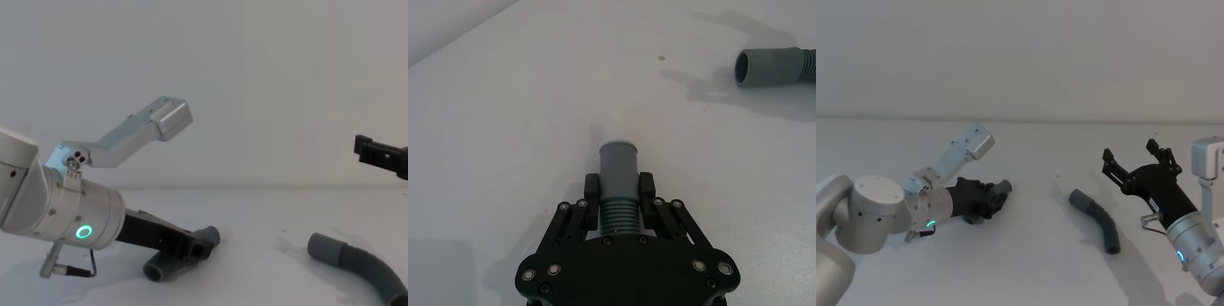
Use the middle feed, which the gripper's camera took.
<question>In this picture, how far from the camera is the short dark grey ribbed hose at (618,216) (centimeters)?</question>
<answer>Somewhere near 14.0 cm.</answer>
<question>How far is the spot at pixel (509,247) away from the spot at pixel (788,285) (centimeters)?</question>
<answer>Just about 15.8 cm.</answer>
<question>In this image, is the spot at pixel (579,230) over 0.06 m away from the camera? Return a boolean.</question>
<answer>True</answer>
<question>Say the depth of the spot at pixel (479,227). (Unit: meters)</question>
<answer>The camera is 0.148 m from the spot at pixel (479,227).</answer>
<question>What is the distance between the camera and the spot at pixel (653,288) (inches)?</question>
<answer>About 3.5 in from the camera.</answer>
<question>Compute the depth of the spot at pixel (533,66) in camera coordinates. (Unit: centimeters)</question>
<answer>About 20.2 cm.</answer>
